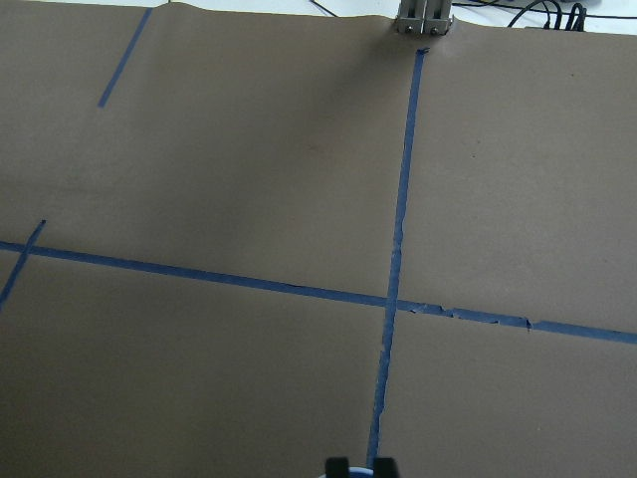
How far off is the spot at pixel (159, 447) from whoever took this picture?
40.4 cm

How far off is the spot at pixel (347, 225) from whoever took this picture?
49.0 cm

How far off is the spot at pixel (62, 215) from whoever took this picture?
52.5 cm

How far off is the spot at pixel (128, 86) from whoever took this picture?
61.2 cm

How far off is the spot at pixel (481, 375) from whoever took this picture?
41.0 cm

